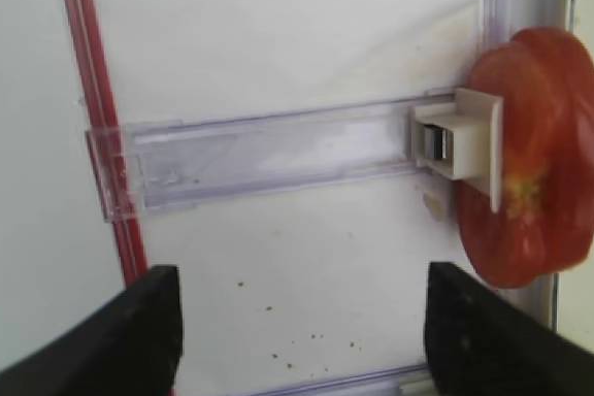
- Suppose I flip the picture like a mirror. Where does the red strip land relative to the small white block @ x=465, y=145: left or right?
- Right
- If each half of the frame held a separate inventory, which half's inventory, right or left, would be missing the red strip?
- Right
